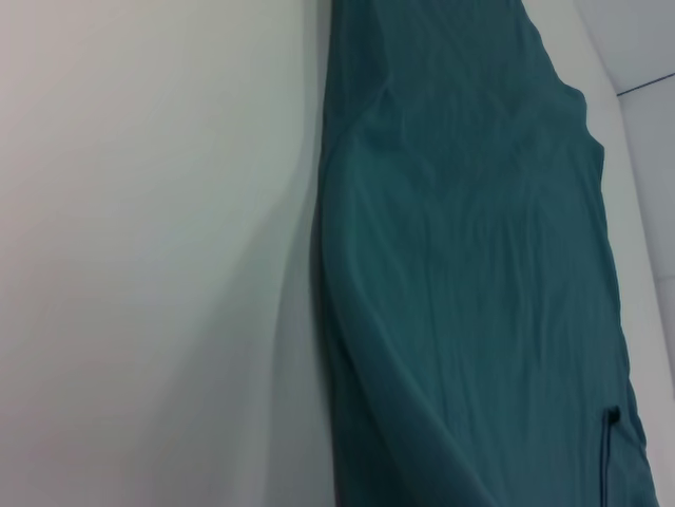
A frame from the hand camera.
### Compute the depth of the point at 312,145 in camera coordinates.
(A) 52.8 cm (B) 26.4 cm (C) 37.4 cm
B

### distance camera the shirt near 454,254
(A) 34.9 cm (B) 8.1 cm (C) 21.5 cm (D) 13.2 cm
A

### What is the depth value of the point at 30,339?
(A) 33.8 cm (B) 14.4 cm (C) 22.1 cm
B

### From where this photo was taken, how far away is the point at 391,396?
(A) 38.0 cm (B) 23.1 cm
B

